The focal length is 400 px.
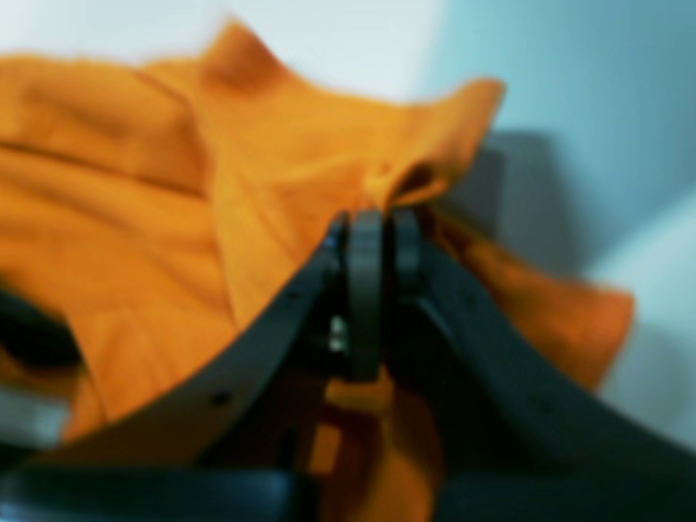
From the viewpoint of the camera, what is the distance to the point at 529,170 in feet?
0.520

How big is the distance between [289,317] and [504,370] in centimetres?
4.0

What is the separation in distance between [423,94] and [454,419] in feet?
0.464

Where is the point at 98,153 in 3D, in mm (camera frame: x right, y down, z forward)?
(-105, -46, 176)

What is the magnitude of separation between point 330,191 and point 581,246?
0.335 feet

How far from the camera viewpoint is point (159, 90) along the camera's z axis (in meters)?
0.168

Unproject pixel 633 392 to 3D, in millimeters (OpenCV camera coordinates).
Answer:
(110, 51, 145)

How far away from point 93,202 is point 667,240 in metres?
0.233

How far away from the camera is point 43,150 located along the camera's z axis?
7.10 inches

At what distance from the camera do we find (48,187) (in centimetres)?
17.9

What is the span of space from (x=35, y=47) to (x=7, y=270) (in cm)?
12.6

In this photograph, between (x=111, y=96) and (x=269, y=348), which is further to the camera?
(x=111, y=96)

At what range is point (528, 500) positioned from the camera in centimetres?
3.6

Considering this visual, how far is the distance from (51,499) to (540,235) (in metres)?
0.161

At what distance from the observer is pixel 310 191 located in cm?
14.9

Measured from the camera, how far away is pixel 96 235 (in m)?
0.178

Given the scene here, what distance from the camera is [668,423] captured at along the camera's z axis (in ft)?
0.464

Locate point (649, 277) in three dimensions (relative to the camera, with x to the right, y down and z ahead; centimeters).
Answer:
(11.8, 0.6, 14.6)

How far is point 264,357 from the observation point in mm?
68

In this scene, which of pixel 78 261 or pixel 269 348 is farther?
pixel 78 261

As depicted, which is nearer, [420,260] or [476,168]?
[420,260]
